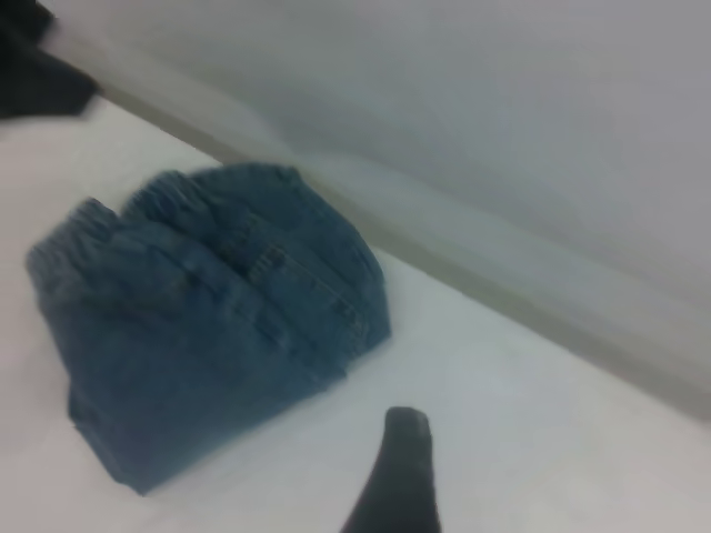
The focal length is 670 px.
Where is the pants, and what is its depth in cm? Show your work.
Location: (211, 321)
Endpoints: (69, 373), (341, 217)
Size in the image = √((341 - 69)² + (373 - 217)²) = 314 px
True size ≈ 28.7 cm
Distance from the camera = focal length · true size / size in the image = 670 · 28.7 / 314 = 61.2 cm
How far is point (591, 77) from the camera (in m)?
0.424
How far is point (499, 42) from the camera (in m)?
0.439
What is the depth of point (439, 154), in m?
0.585
